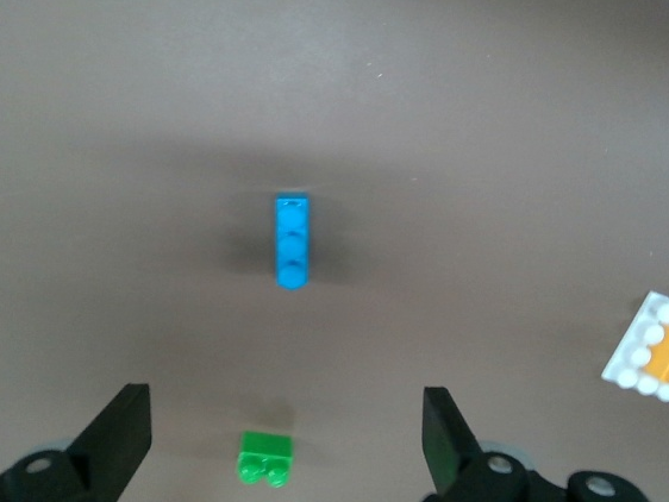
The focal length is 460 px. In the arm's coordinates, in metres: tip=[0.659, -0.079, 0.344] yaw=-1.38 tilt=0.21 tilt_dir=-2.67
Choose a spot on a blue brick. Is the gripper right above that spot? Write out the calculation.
Blue brick: at (292, 205)
Going straight down, the gripper lands at: (288, 186)
Offset right in the image: about 0.003 m
Offset up in the image: about -0.010 m
Image right, in the arm's axes = (cos(yaw), sin(yaw)) = (cos(-1.38), sin(-1.38)) = (0.190, -0.982)
Image up, in the arm's axes = (-sin(yaw), cos(yaw)) = (0.982, 0.190)
Move = offset right * image right + offset up * image up = 0.003 * (0.190, -0.982) + (-0.010) * (0.982, 0.190) = (-0.009, -0.005) m
Target = tip + move = (0.659, -0.079) + (-0.009, -0.005) = (0.650, -0.084) m
Length of the move = sqrt((-0.009)^2 + (-0.005)^2) = 0.010 m
Lined up (within 0.02 m)? 0.010 < 0.02, so yes
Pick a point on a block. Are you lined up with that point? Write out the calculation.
Block: at (264, 457)
Going straight down, the gripper lands at: (288, 186)
Offset right in the image: about -0.042 m
Offset up in the image: about -0.317 m
Image right, in the arm's axes = (cos(yaw), sin(yaw)) = (cos(-1.38), sin(-1.38)) = (0.190, -0.982)
Image up, in the arm's axes = (-sin(yaw), cos(yaw)) = (0.982, 0.190)
Move = offset right * image right + offset up * image up = -0.042 * (0.190, -0.982) + (-0.317) * (0.982, 0.190) = (-0.319, -0.019) m
Target = tip + move = (0.659, -0.079) + (-0.319, -0.019) = (0.340, -0.098) m
Length of the move = sqrt((-0.319)^2 + (-0.019)^2) = 0.320 m
Lined up (within 0.02 m)? 0.320 >= 0.02, so no
